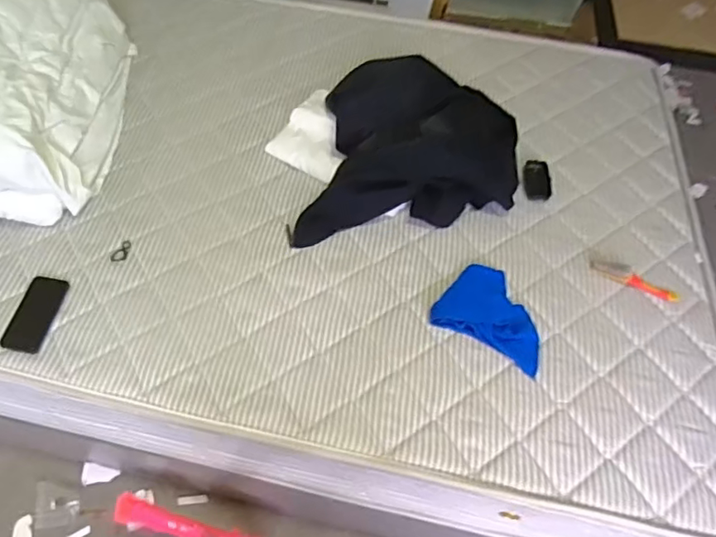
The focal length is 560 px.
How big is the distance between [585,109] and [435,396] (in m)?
0.93

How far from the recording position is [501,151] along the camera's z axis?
4.379 feet

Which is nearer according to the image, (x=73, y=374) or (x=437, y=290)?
(x=73, y=374)

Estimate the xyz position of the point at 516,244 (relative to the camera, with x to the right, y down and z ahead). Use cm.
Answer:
(33.2, -5.1, 126.9)

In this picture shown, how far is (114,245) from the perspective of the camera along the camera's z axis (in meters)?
1.10

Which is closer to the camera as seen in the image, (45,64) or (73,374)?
(73,374)

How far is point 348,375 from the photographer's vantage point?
3.401 ft

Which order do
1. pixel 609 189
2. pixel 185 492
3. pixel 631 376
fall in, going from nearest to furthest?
pixel 631 376, pixel 185 492, pixel 609 189

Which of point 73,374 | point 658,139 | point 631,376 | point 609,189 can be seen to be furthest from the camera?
point 658,139

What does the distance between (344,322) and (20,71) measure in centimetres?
86.7

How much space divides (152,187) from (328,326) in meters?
0.51

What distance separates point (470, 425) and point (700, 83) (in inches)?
79.99

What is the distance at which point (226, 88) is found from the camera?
1.44 meters

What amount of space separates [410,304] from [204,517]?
2.387ft

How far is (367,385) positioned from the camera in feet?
3.39

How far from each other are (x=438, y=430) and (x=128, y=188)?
819mm

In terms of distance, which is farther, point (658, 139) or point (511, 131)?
point (658, 139)

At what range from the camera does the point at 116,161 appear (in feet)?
4.02

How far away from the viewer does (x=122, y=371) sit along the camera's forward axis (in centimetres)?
96.3

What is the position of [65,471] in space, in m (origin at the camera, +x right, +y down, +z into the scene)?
(-0.682, 0.476, 1.205)

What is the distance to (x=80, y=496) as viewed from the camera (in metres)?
1.19

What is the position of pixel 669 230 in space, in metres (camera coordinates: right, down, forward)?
(0.672, -0.083, 1.348)

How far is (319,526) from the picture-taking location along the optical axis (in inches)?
51.01
